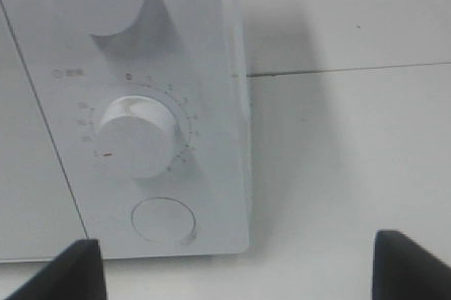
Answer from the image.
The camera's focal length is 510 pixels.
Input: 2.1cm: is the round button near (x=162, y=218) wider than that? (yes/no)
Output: yes
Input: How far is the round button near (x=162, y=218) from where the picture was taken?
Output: 28.1cm
